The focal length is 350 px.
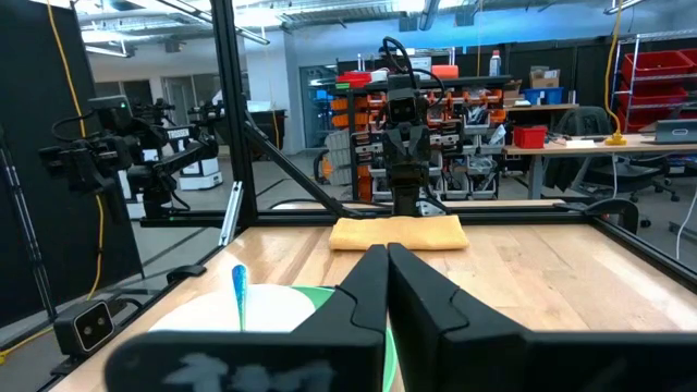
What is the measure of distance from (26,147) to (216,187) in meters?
2.70

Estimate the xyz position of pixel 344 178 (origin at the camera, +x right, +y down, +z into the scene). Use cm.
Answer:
(-4.7, -16.9, 299.8)

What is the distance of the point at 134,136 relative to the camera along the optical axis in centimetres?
73.7

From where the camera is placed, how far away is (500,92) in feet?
7.07

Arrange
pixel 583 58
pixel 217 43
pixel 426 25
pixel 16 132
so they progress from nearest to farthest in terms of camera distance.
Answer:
pixel 217 43, pixel 16 132, pixel 583 58, pixel 426 25

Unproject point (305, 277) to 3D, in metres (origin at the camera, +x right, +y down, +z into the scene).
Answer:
(-0.071, 0.125, 0.558)

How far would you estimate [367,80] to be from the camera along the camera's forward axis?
2.64 m

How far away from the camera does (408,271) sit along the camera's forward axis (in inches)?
3.30

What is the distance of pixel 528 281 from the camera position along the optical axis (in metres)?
0.50

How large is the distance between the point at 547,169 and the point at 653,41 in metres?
2.29

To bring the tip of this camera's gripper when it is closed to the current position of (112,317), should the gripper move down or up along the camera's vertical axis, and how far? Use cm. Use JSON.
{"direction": "down", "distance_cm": 12.7}

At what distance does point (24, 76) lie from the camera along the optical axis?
1824 mm

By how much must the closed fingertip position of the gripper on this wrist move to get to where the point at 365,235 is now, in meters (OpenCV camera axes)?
(0.018, 0.052, 0.550)

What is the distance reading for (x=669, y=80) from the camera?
340.9cm

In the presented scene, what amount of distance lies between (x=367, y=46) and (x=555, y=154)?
3.76 m

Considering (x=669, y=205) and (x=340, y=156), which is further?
(x=669, y=205)

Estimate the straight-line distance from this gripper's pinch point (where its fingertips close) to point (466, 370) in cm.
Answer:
6.1

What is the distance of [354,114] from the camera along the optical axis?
2.61 meters

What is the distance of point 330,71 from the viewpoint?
17.329 ft

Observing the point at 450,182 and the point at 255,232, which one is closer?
the point at 255,232

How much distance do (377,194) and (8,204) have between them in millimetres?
2073

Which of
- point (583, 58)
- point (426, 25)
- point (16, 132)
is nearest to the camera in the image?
point (16, 132)

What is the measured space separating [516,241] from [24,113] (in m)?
2.40

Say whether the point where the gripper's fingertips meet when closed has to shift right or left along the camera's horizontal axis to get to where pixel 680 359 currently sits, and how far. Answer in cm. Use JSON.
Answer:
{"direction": "right", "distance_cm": 2.2}

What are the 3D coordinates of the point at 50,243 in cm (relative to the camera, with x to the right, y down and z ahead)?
(-170.1, 25.7, 198.2)

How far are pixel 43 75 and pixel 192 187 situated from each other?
2678mm

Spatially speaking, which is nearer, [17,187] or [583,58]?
[17,187]
